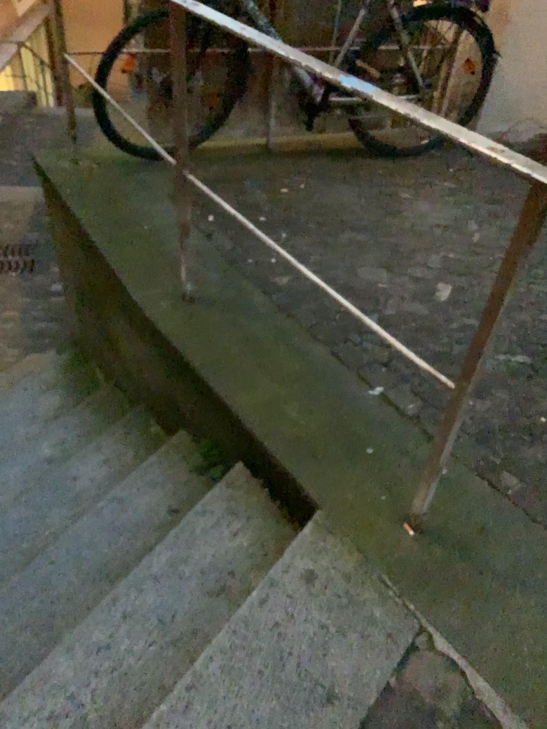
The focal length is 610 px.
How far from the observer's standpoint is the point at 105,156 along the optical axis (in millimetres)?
2848

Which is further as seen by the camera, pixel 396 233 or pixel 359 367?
pixel 396 233

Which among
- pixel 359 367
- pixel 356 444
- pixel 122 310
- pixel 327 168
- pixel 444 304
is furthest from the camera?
pixel 327 168

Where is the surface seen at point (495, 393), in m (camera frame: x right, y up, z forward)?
(0.67, -0.11, 1.85)

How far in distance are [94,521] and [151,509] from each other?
179 mm

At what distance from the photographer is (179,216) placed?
243cm

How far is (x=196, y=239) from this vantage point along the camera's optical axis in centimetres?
228

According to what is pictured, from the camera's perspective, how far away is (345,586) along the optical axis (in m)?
1.35

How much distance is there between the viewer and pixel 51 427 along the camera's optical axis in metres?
2.70

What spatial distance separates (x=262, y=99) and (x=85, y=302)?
1271 mm

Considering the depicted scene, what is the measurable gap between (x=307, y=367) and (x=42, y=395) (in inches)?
70.7

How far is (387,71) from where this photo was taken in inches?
106

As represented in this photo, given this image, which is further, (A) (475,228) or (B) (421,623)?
(A) (475,228)

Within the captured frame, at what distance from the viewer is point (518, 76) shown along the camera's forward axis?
9.61 feet

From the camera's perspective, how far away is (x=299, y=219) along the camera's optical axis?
8.33 ft

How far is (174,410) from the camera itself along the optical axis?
2.29 meters

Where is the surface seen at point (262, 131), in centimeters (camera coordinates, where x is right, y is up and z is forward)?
(-5, 110, 298)

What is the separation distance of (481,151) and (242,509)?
1123mm

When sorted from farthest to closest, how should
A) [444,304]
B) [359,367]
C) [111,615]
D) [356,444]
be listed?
1. [444,304]
2. [359,367]
3. [356,444]
4. [111,615]

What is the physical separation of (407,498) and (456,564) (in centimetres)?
19

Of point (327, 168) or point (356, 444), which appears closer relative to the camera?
point (356, 444)

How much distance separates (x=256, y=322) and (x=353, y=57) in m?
1.40

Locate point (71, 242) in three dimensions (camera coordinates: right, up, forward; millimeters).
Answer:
(-925, 528, 2816)
